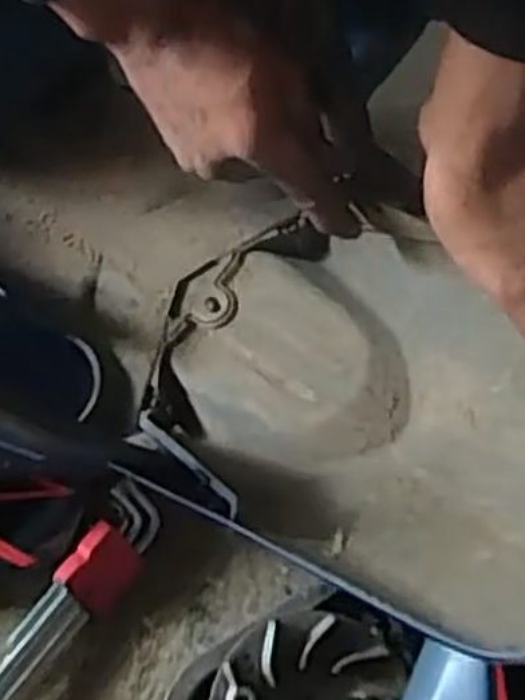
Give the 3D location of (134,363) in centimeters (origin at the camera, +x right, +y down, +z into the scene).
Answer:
(-6.8, 0.7, 50.3)

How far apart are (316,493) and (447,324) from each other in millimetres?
97

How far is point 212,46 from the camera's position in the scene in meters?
0.376

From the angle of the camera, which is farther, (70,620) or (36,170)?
(70,620)

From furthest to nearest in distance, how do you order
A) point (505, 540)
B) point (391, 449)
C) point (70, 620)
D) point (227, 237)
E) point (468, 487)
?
point (70, 620)
point (227, 237)
point (391, 449)
point (468, 487)
point (505, 540)

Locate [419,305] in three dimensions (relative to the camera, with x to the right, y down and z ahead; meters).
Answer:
(0.075, -0.022, 0.454)

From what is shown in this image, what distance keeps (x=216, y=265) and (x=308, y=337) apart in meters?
0.072

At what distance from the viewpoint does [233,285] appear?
510 millimetres

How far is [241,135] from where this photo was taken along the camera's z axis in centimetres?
38.1

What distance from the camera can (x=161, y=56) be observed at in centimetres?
38.2

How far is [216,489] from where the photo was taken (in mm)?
387

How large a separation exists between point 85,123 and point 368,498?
279 mm

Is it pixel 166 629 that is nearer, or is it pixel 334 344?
pixel 334 344

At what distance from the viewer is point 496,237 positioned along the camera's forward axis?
341 millimetres

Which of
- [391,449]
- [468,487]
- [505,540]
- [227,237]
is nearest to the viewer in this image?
[505,540]

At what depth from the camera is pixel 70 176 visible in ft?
1.774

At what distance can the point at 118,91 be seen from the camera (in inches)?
21.27

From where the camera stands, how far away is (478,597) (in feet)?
1.054

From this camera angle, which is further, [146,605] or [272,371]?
[146,605]

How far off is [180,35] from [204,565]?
1.426ft

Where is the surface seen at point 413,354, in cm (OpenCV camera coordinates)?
(7.1, 0.1, 45.4)

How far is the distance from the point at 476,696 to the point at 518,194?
189 millimetres

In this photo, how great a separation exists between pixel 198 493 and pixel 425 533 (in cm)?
9.1
